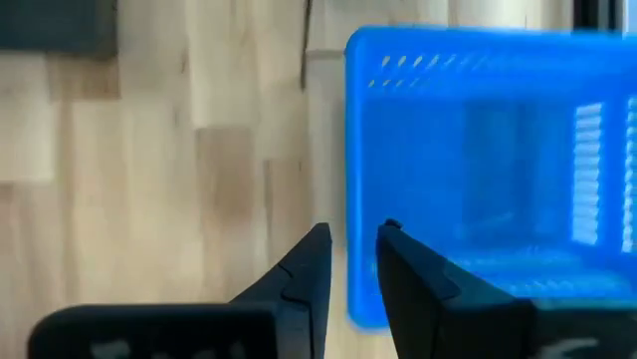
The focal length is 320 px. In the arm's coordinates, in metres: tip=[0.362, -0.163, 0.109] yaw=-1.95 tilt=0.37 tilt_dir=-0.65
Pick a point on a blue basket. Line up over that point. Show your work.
Blue basket: at (490, 128)
Where the gripper would land: (322, 207)
Error right in the image ≈ 0.121 m
Error up in the image ≈ 0.056 m
Image right, in the arm's axes = (cos(yaw), sin(yaw)) = (cos(-1.95), sin(-1.95)) = (-0.370, -0.929)
Image up, in the arm's axes = (-sin(yaw), cos(yaw)) = (0.929, -0.370)
Move = error right × image right + error up × image up = 0.121 × (-0.370, -0.929) + 0.056 × (0.929, -0.370) = (0.007, -0.133) m
New position = tip + move = (0.362, -0.163) + (0.007, -0.133) = (0.369, -0.296) m
Distance to move = √(0.007² + (-0.133)²) = 0.133 m
Lined up before the move (within 0.02 m)? 0.133 ≥ 0.02, so no
